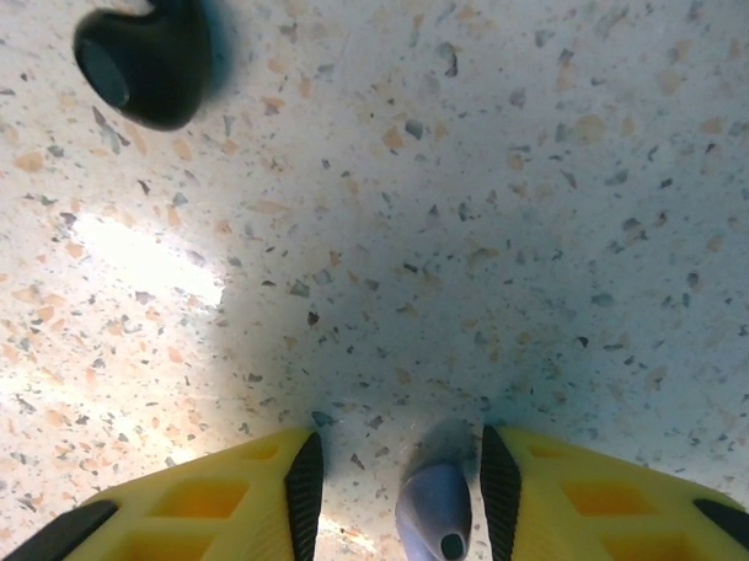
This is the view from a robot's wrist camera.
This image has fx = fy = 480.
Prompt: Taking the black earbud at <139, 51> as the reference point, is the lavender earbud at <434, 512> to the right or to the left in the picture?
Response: right

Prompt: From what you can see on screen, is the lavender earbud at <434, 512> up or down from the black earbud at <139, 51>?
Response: down

